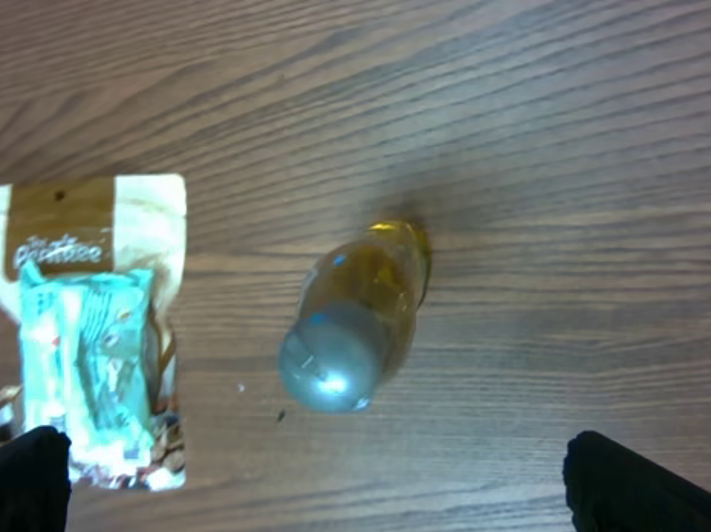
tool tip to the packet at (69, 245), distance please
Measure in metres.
The packet at (69, 245) sits 0.268 metres from the gripper's fingertips.

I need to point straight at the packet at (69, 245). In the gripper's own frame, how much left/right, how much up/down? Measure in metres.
The alignment correction needed for the packet at (69, 245) in the end effector's frame is 0.161 metres to the left and 0.039 metres down.

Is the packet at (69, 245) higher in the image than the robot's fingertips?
Yes.

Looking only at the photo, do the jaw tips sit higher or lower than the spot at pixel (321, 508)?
The jaw tips are higher in the photo.

